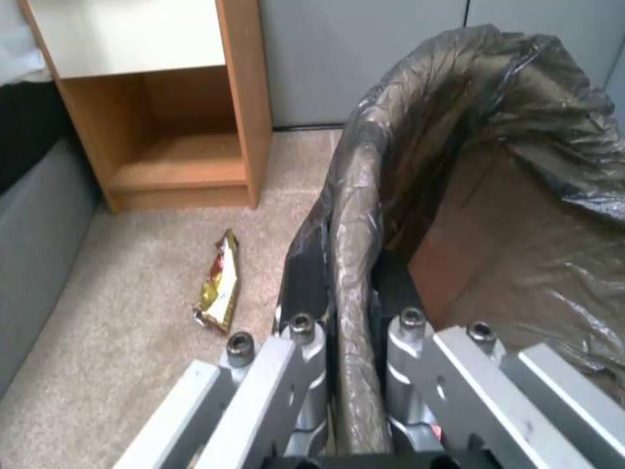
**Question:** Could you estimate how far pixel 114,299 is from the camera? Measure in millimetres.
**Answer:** Approximately 669 mm

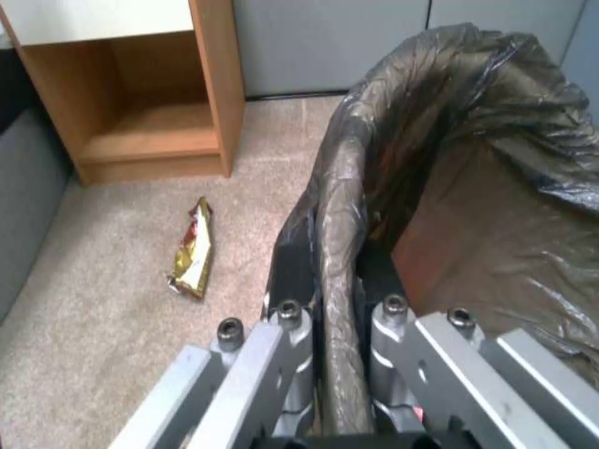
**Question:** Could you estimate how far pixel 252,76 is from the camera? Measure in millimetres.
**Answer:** Approximately 1014 mm

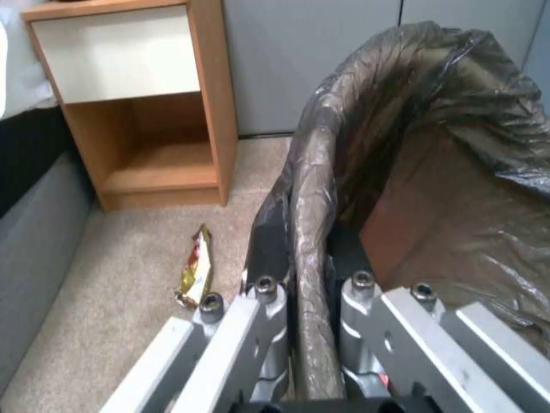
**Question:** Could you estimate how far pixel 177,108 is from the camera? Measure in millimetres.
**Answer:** Approximately 1058 mm

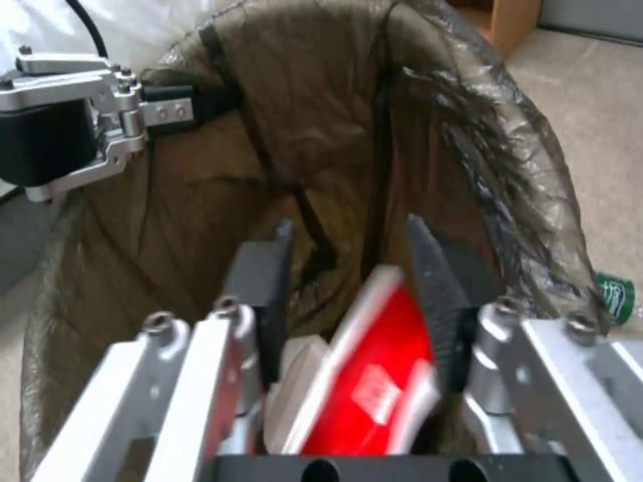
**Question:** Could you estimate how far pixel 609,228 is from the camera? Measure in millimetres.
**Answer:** Approximately 652 mm

